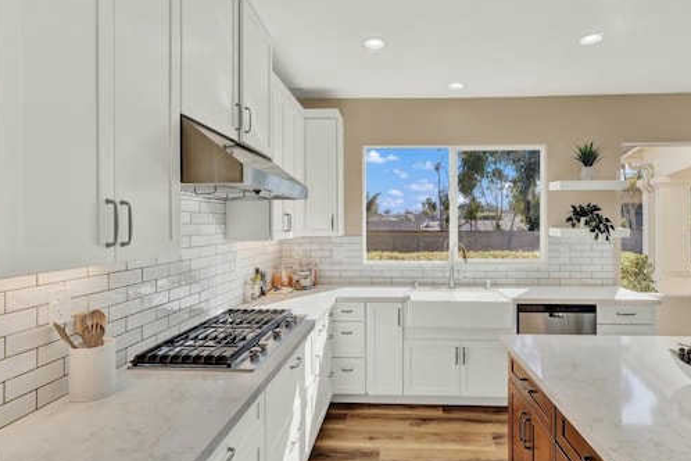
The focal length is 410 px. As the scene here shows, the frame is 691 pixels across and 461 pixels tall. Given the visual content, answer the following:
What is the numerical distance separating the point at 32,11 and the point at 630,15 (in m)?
2.71

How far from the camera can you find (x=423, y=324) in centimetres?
318

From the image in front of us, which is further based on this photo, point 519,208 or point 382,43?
point 519,208

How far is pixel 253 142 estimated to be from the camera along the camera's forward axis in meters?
2.23

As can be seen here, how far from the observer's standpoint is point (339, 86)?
3.56 m

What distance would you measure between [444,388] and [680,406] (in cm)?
211

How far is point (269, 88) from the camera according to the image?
2500mm

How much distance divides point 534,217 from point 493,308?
3.98ft

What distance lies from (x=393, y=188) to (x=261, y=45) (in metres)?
1.97

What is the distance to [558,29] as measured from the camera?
2.37 meters

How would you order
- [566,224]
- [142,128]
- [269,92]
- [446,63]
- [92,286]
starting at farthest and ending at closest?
1. [566,224]
2. [446,63]
3. [269,92]
4. [92,286]
5. [142,128]

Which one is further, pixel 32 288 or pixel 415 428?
pixel 415 428

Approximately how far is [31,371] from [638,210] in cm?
446

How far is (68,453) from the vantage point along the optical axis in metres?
1.11

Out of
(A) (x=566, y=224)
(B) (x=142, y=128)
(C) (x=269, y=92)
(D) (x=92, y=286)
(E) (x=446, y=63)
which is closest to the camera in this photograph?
(B) (x=142, y=128)

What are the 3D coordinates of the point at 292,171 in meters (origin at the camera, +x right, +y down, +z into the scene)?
(-0.39, -0.45, 3.14)

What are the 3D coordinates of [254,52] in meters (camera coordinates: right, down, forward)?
(-0.48, -0.97, 2.25)

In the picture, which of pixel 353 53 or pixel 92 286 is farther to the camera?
pixel 353 53

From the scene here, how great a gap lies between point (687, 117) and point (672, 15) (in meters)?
1.86

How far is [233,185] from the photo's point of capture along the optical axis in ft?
5.15

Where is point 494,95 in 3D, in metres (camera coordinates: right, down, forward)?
(1.38, -1.25, 3.66)

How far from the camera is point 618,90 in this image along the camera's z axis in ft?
11.3

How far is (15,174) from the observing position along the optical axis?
2.95ft
